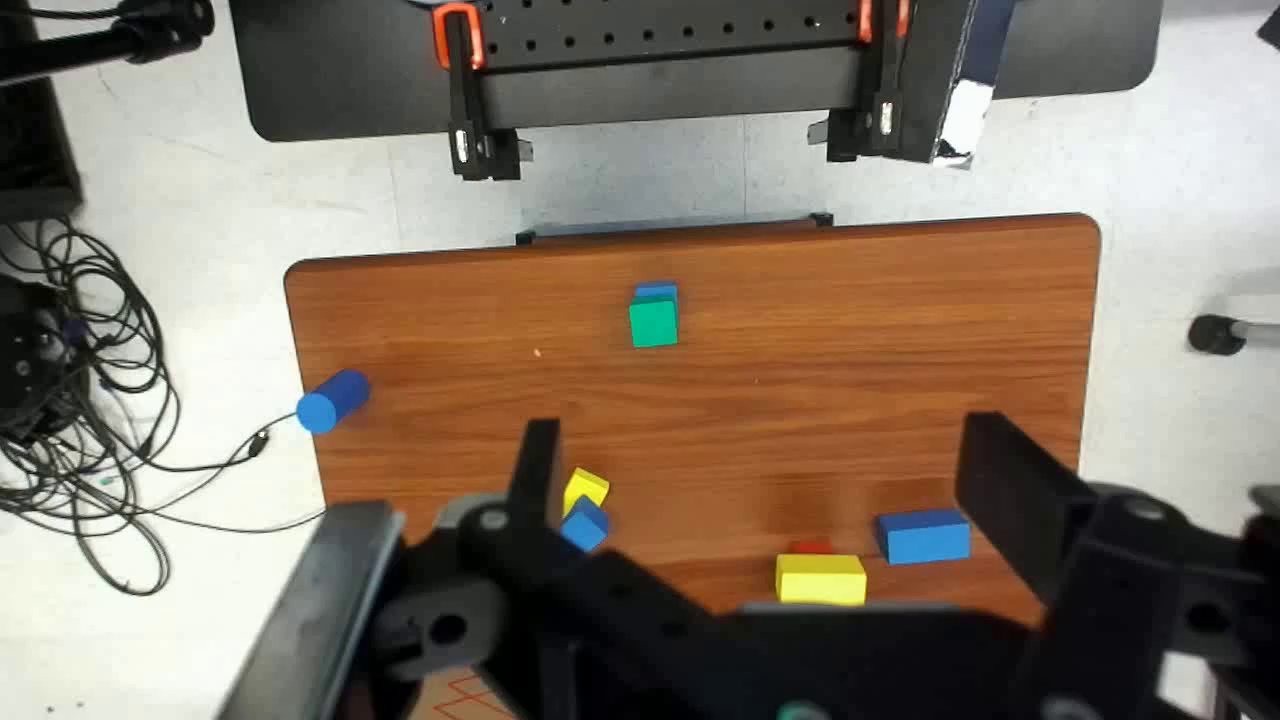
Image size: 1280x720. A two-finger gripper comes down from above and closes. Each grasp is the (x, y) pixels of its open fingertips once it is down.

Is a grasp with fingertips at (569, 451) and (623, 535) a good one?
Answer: Yes

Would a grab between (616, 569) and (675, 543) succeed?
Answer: No

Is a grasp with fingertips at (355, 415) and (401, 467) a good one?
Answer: No

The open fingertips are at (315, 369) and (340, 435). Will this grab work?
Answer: Yes

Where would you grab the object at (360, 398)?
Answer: [[311, 373], [357, 427]]

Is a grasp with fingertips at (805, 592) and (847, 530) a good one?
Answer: Yes

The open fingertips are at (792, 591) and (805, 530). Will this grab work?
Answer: Yes

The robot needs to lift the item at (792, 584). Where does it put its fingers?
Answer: [[768, 583], [862, 538]]

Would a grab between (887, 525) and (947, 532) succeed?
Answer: No

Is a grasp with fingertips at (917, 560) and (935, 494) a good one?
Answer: Yes

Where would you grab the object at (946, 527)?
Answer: [[921, 491], [938, 563]]

